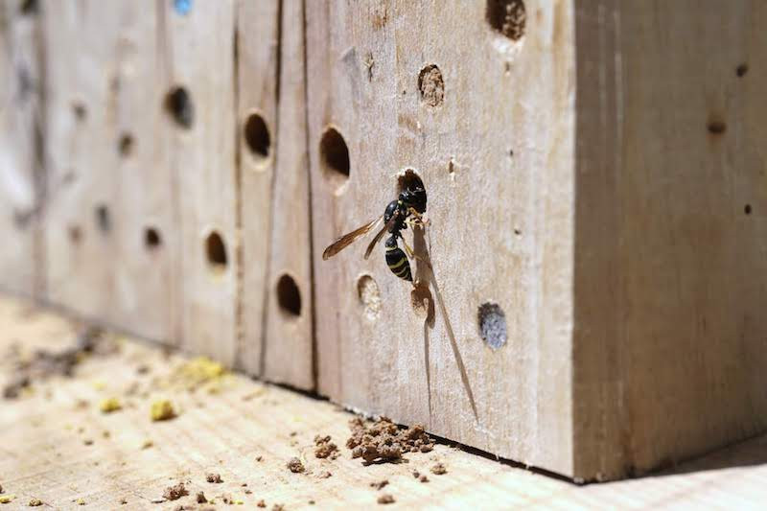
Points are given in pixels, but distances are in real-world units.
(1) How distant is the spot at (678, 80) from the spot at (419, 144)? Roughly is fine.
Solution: 1 in
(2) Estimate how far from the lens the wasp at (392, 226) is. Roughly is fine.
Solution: 7 in
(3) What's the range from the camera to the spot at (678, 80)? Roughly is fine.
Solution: 6 in
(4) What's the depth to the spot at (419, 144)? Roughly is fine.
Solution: 6 in
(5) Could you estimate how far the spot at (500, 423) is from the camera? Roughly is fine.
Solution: 6 in
